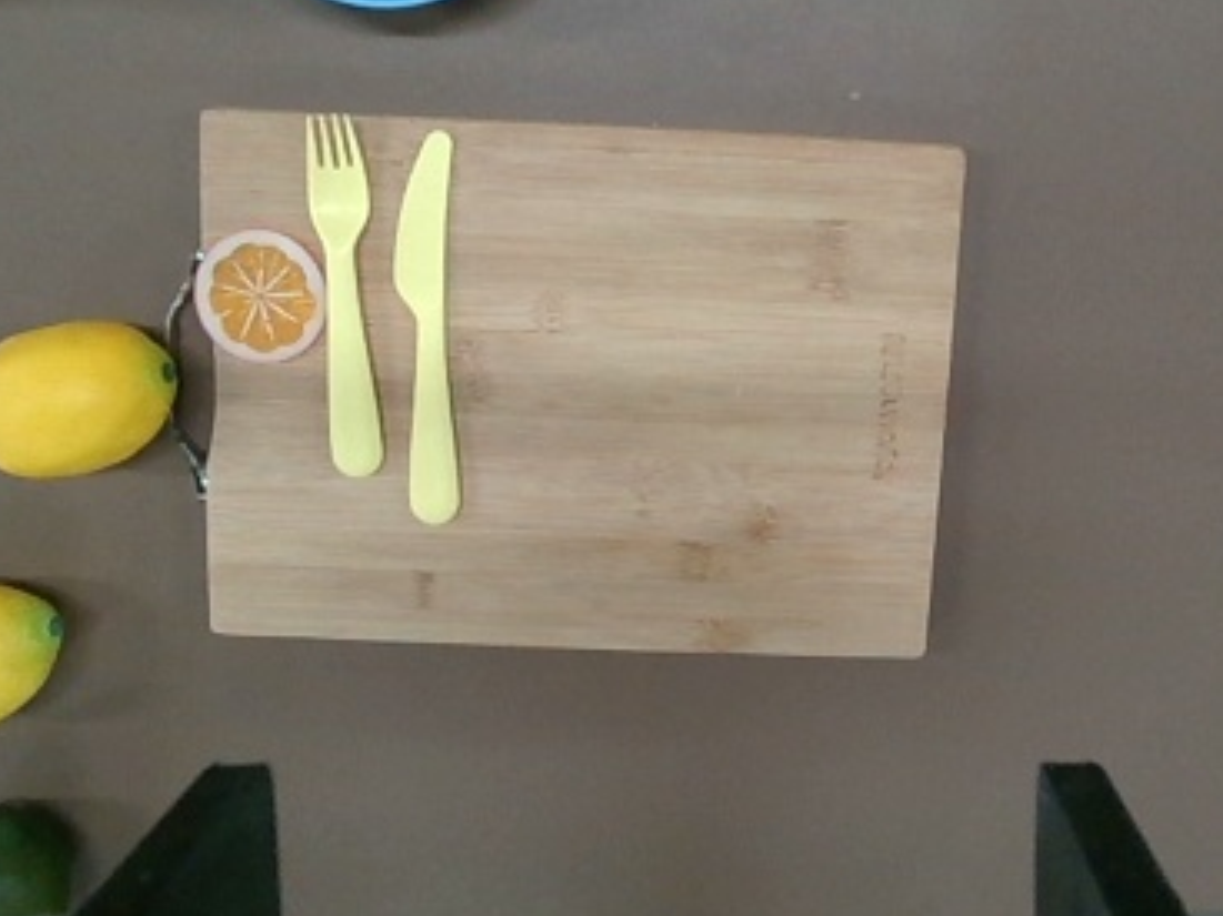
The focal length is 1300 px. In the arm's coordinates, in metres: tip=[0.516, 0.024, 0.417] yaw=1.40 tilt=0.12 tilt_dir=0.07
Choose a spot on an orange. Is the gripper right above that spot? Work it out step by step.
Orange: at (258, 281)
Where the gripper would land: (690, 261)
Gap right in the picture ≈ -0.187 m
Gap up in the picture ≈ -0.003 m
Picture right, in the arm's axes = (cos(yaw), sin(yaw)) = (cos(1.40), sin(1.40)) = (0.170, 0.985)
Picture up, in the arm's axes = (-sin(yaw), cos(yaw)) = (-0.985, 0.170)
Move = gap right × picture right + gap up × picture up = -0.187 × (0.170, 0.985) + (-0.003) × (-0.985, 0.170) = (-0.029, -0.185) m
New position = tip + move = (0.516, 0.024) + (-0.029, -0.185) = (0.487, -0.161) m
Length of the move = √((-0.029)² + (-0.185)²) = 0.187 m
Lined up (within 0.02 m)? 0.187 ≥ 0.02, so no
